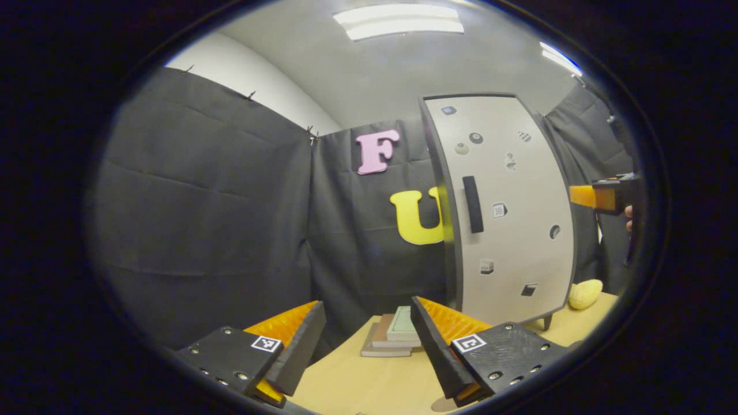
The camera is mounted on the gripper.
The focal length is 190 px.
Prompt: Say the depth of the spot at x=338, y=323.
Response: Estimated at 933 millimeters.

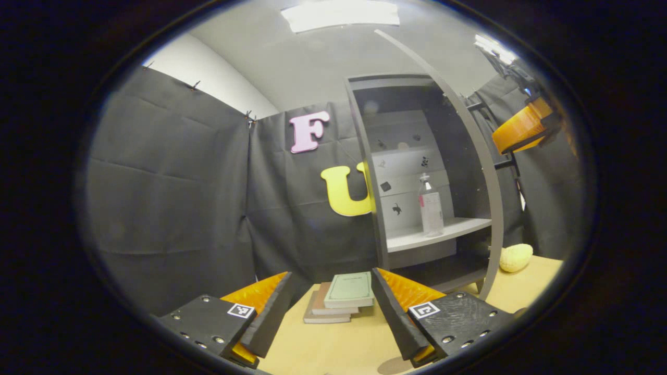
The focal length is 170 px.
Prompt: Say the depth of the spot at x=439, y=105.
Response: Estimated at 525 millimeters.

